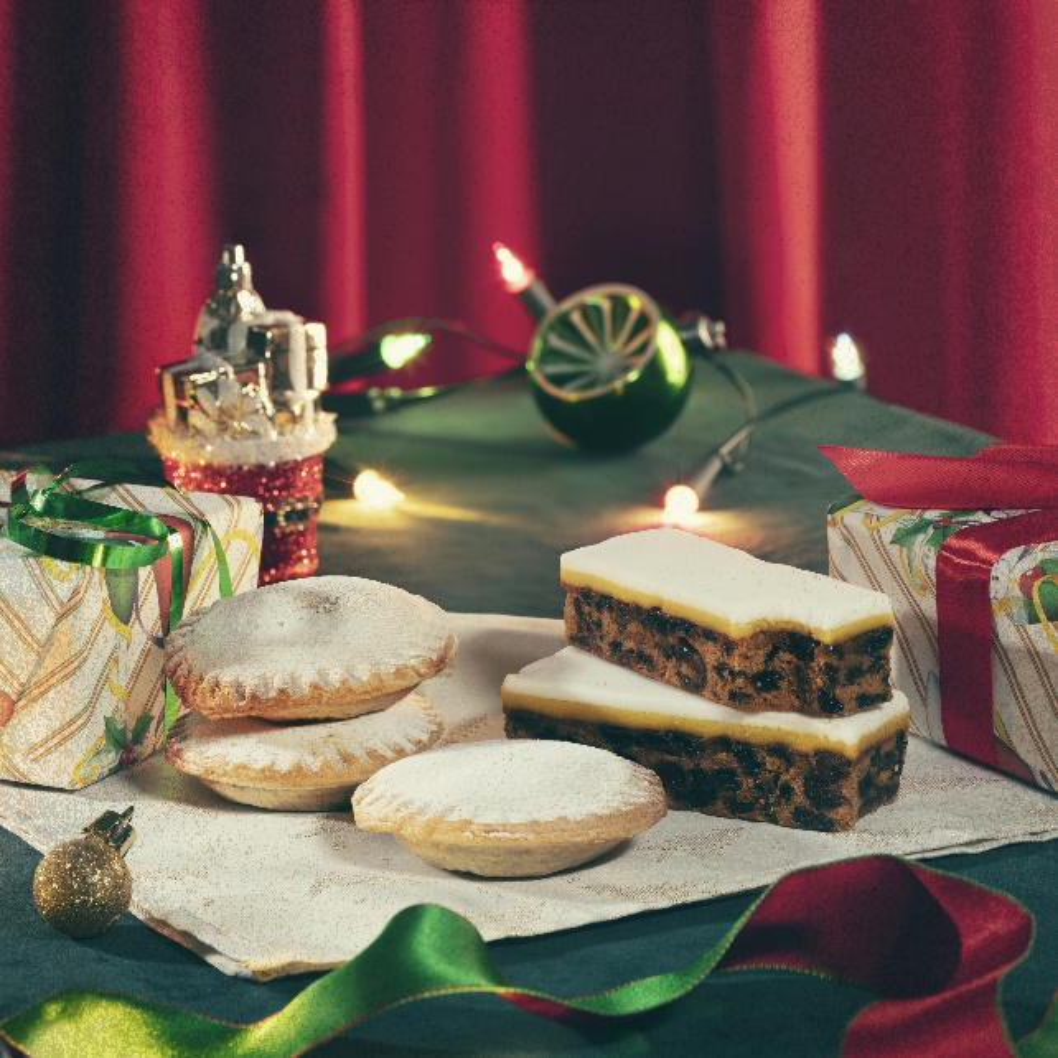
- So how far is the christmas cake slice @ <716, 744> from the gold glitter bauble @ <83, 887>?
- About 14.8 cm
- Is the golden mince pie @ <511, 806> more than 24 cm from where the picture was taken?
- Yes
- Looking at this photo, what's the depth of the christmas cake slice @ <716, 744>?
- About 60.7 cm
- Q: distance between the point at <259, 435> and the golden mince pie @ <511, 806>?
- About 21.8 cm
- In this picture, how far from the camera is the gold glitter bauble?
- About 55.3 cm
- checking depth order, the point at <280, 424> or the point at <261, 755> nearer the camera?
- The point at <261, 755>
